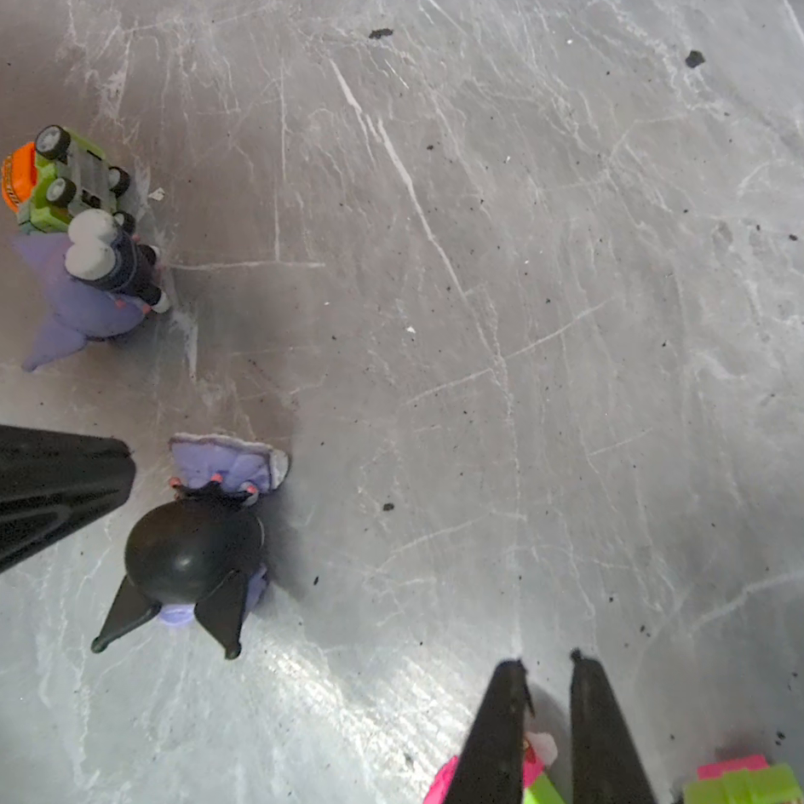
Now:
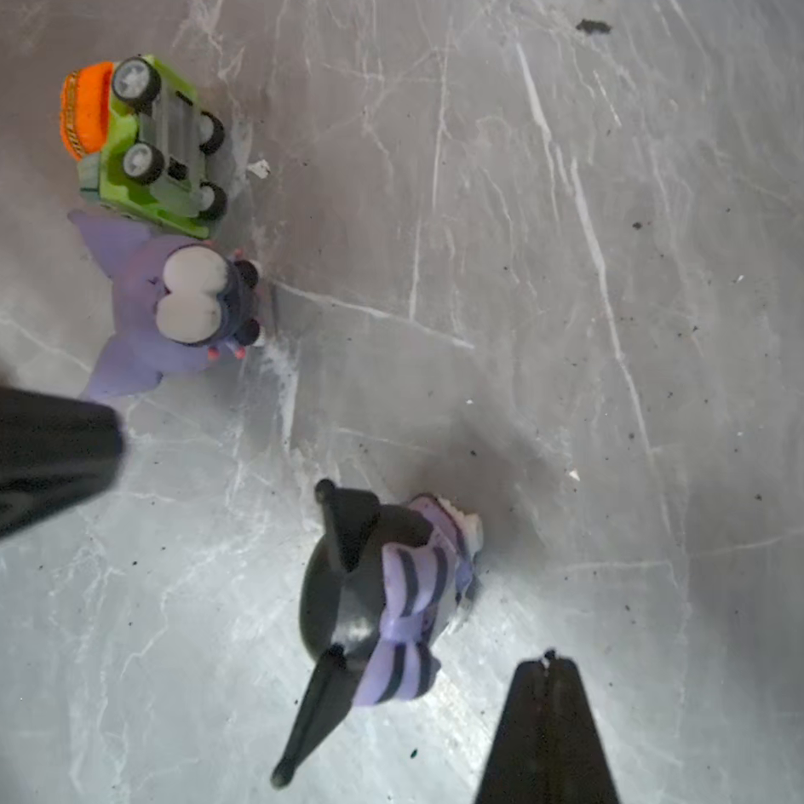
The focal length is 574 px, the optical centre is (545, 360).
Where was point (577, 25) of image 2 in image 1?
[370, 36]
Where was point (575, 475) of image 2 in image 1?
[411, 329]
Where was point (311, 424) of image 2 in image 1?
[211, 357]
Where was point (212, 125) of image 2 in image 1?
[119, 174]
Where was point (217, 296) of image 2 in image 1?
[110, 243]
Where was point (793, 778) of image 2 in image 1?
[613, 499]
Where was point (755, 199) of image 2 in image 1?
[509, 105]
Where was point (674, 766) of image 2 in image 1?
[520, 521]
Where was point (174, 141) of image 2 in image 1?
[86, 180]
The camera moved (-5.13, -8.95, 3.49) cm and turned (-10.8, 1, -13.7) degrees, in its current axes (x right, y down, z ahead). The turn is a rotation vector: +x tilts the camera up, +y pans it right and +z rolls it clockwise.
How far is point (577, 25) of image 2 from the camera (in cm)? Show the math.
Same point in image 1: (370, 36)
Lens distortion: small, but non-square pixels can throw off triangulation
Depth ≈ 17.9 cm
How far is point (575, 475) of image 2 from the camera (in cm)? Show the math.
Same point in image 1: (411, 329)
Lens distortion: small
With the camera's turn undone = (411, 329) rotated by (10.8, -1, 13.7) degrees = (421, 185)
Parallax in y = 185 − 475 = -290 px
Pixels from centre = 185 − 360 = -175 px
Depth = (focal length × move down − pixels from centre × move ahead) / parallax = (574 × (-8.95) − (-175) × 3.49) / (-290) = (-5137.3 − (-610.75)) / (-290) = -4526.55 / (-290) = 15.6 cm
